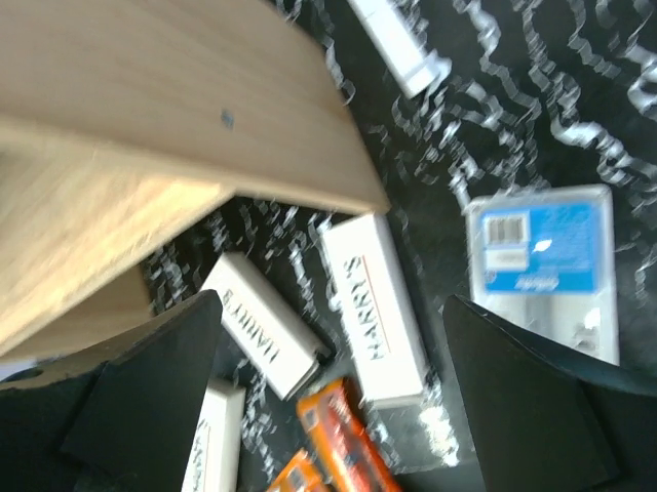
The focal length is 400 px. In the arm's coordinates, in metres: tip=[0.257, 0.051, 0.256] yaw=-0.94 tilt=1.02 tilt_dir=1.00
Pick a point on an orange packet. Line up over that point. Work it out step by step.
Orange packet: pixel (347, 451)
Where the gripper would land: (469, 281)
Gap right in the image ~ -0.114 m
Gap up in the image ~ -0.167 m
Image right, in the arm's axes = (cos(yaw), sin(yaw)) = (cos(-0.94), sin(-0.94)) = (0.590, -0.808)
Image up, in the arm's axes = (-sin(yaw), cos(yaw)) = (0.808, 0.590)
Move = gap right * image right + gap up * image up = -0.114 * (0.590, -0.808) + (-0.167) * (0.808, 0.590) = (-0.202, -0.006) m
New position = tip + move = (0.257, 0.051) + (-0.202, -0.006) = (0.055, 0.045) m
Distance to move = sqrt((-0.202)**2 + (-0.006)**2) = 0.202 m
Lined up before moving (within 0.02 m)? 0.202 >= 0.02, so no
